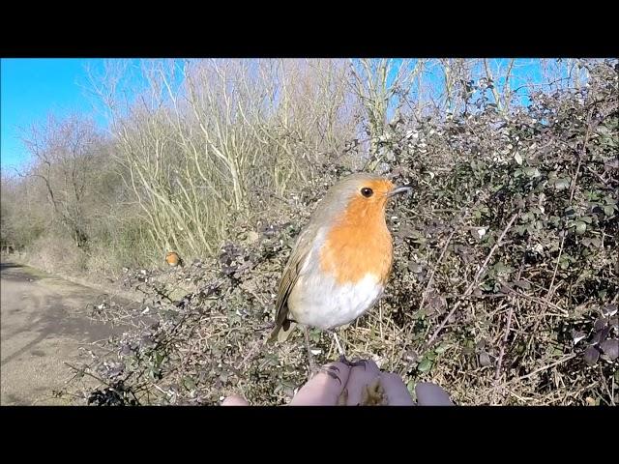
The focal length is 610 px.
> Can you tell how far the robin located at x=338, y=260 is from the camera? (in cm) A rough figure will do.
Estimated at 33 cm.
> What's the depth of the point at x=566, y=263 in this frame? (in cm) A rough figure will do.
41 cm, roughly.
> How much farther away does the point at x=529, y=327 sit than the point at x=610, y=328? (in cm) A rough figure will do.
The point at x=529, y=327 sits 10 cm further back.
